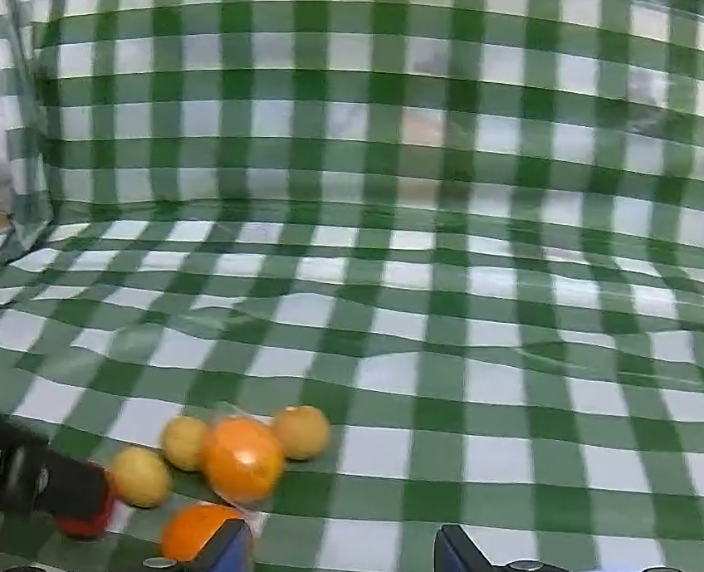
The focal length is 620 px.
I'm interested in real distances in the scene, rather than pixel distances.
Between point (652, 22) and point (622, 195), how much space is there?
15.5 centimetres

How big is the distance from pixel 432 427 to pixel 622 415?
4.37 inches

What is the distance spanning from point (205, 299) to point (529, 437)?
23.4cm

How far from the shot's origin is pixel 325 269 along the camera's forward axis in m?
0.451

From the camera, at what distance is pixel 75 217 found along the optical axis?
540mm

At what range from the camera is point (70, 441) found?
293mm

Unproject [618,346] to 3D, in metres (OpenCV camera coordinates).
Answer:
(0.172, 0.035, 0.376)

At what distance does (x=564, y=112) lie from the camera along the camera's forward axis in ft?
1.556

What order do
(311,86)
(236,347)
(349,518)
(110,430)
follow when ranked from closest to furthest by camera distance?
(349,518)
(110,430)
(236,347)
(311,86)

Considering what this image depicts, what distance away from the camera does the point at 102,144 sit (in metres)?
0.518

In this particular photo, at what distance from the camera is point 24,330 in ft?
1.213

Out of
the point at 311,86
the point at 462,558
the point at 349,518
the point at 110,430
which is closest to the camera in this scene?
the point at 462,558

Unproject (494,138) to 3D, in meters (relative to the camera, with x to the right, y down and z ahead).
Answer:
(0.114, -0.123, 0.489)

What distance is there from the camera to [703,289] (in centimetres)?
43.9

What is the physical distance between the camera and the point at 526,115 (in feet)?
1.576

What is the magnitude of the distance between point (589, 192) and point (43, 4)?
0.509 m

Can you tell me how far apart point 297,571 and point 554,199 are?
1.233ft

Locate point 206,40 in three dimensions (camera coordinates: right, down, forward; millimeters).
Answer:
(-119, -210, 486)

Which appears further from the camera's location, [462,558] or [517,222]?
[517,222]

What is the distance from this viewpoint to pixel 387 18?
1.525ft

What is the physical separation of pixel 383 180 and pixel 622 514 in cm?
33.2

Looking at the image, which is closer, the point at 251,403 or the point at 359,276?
the point at 251,403

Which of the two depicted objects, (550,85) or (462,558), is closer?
(462,558)
